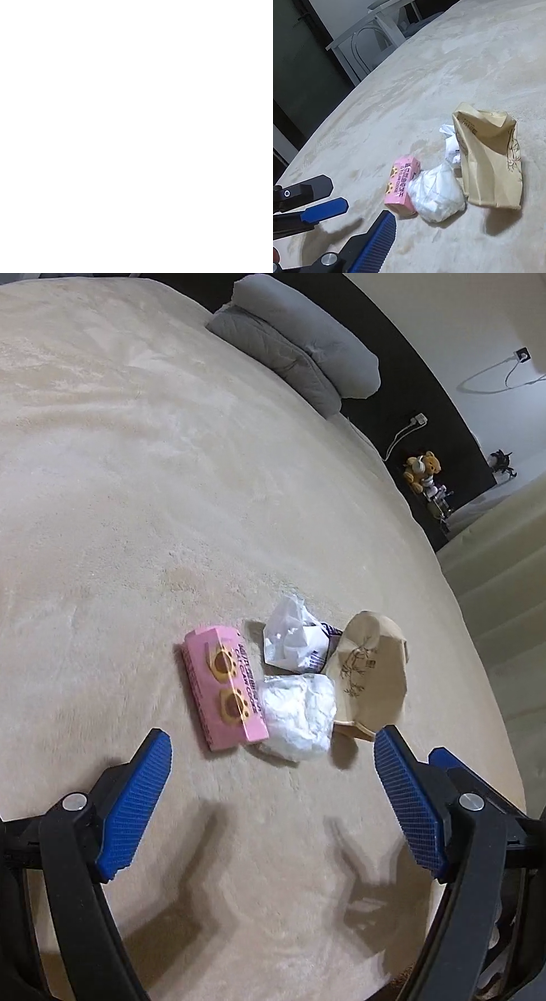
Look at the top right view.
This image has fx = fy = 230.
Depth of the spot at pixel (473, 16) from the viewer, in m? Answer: 0.799 m
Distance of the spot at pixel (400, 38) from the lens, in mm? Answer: 1112 mm
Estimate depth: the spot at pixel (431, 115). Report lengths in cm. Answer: 35.0 cm
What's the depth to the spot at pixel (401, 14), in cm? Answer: 189.3 cm
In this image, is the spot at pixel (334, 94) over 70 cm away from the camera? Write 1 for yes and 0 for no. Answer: 1
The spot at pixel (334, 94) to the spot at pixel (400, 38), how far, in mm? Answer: 689 mm
